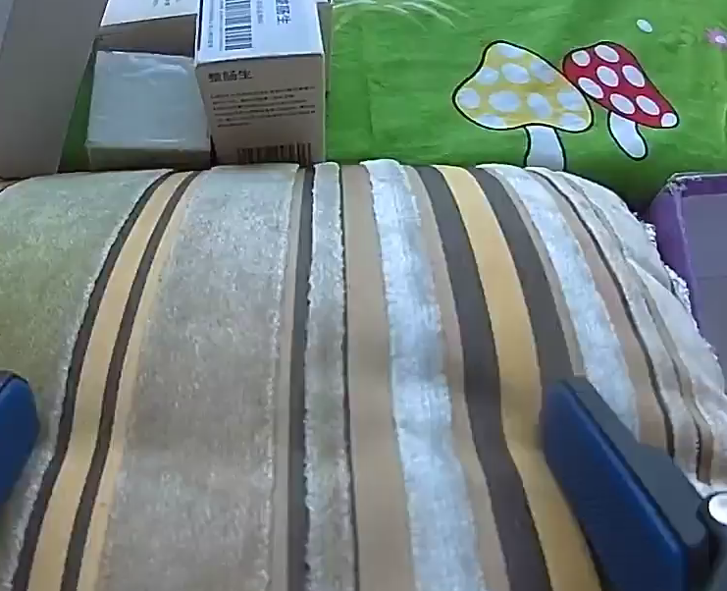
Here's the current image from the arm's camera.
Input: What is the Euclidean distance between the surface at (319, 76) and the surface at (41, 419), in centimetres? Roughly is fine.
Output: 13 centimetres
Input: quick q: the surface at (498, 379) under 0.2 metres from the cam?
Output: yes
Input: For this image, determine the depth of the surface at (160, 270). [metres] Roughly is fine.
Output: 0.13 metres
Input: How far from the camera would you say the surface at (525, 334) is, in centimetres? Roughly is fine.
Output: 12 centimetres
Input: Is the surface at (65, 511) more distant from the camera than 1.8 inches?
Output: yes
